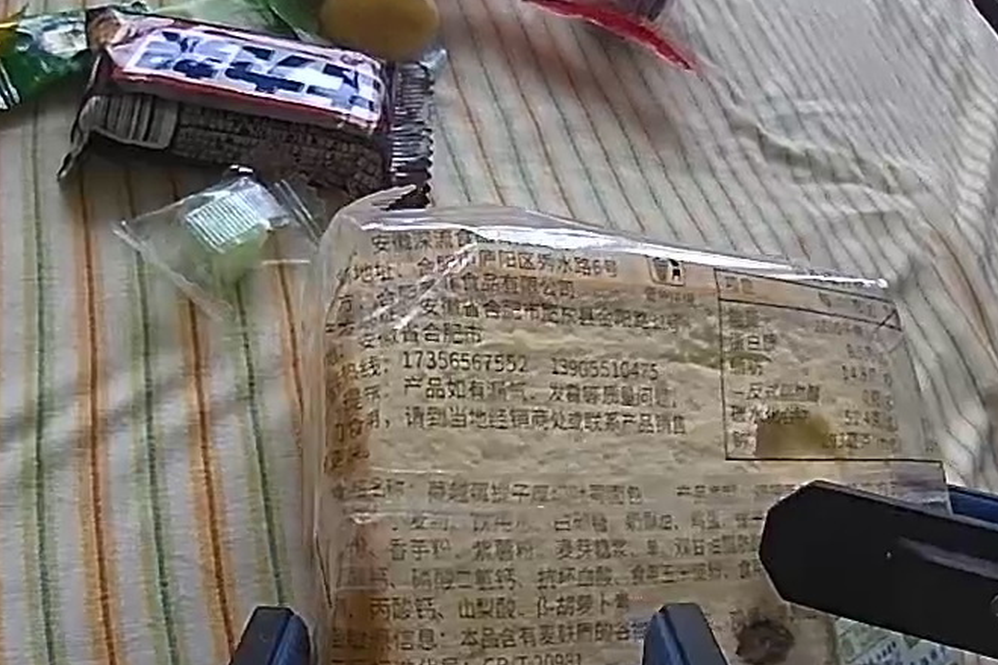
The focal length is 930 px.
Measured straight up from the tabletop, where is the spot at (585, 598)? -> About 3.6 cm.
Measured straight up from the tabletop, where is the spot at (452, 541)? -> About 3.7 cm.
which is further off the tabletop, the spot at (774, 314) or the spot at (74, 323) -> The spot at (774, 314).
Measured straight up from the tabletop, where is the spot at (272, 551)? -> About 0.0 cm.
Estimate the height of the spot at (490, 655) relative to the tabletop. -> About 3.4 cm.
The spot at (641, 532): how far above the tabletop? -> About 3.9 cm.
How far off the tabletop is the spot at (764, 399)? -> About 4.3 cm.
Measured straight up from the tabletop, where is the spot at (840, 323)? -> About 4.6 cm.
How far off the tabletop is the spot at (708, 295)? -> About 4.6 cm.
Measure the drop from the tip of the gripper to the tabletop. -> About 1.9 cm.
